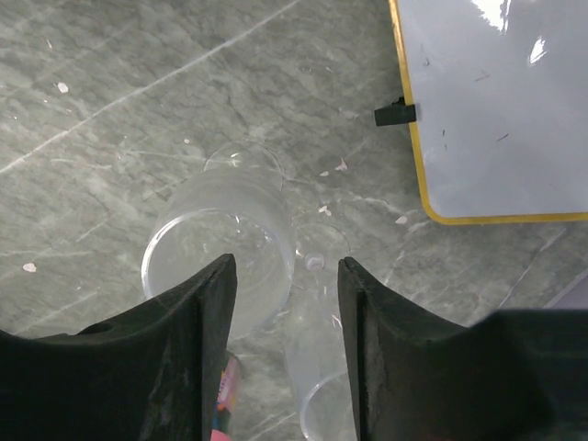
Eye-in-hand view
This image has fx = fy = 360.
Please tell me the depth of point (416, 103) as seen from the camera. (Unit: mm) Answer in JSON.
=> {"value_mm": 273}
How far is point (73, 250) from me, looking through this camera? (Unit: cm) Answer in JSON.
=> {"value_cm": 31.3}
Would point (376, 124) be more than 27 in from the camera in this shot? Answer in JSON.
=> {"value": false}
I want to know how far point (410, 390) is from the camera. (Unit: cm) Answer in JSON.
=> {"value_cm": 6.2}
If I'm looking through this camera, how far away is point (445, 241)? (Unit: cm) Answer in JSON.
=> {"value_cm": 34.5}
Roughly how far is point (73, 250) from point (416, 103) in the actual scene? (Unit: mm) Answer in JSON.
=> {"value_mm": 311}
